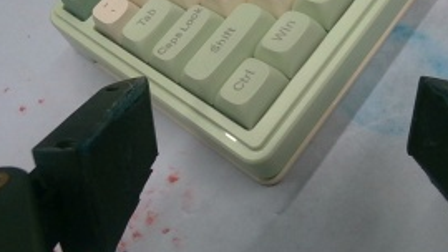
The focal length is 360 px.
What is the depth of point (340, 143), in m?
0.134
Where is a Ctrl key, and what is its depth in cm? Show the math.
Pixel: (254, 85)
Opposite edges: (230, 116), (269, 67)
Span in pixels = sqrt((269 - 230)^2 + (116 - 67)^2) = 63 px
Actual span ≈ 2.1 cm
Depth = focal length * actual span / span in pixels = 360 * 2.1 / 63 = 12.0 cm
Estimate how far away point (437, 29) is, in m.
0.143
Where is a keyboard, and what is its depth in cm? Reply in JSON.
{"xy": [243, 10], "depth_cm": 13.7}
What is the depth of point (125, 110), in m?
0.088
